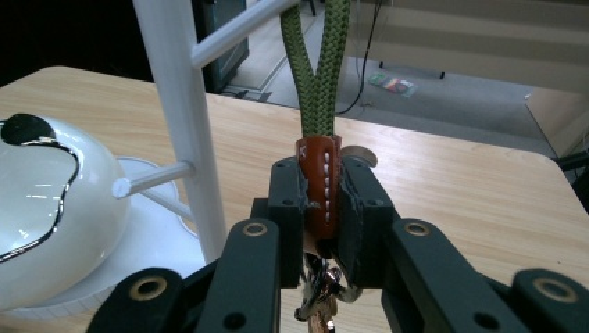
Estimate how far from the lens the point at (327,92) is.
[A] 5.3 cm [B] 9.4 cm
B
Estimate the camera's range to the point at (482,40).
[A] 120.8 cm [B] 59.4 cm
A
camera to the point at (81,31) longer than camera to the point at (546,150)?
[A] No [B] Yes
A
